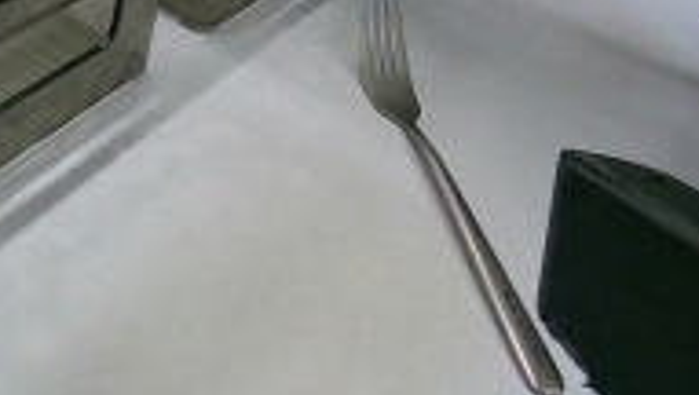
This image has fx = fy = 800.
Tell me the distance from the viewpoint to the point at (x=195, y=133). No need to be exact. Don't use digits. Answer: Thirty-one centimetres.
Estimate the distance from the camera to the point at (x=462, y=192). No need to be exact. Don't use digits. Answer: Thirty-four centimetres.
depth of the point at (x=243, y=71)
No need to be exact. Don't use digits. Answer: Thirty-five centimetres.
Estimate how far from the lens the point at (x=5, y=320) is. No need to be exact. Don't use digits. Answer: Twenty-three centimetres.
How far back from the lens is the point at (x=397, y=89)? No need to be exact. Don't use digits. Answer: Thirty-seven centimetres.
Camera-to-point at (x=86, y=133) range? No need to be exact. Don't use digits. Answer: Twenty-nine centimetres.
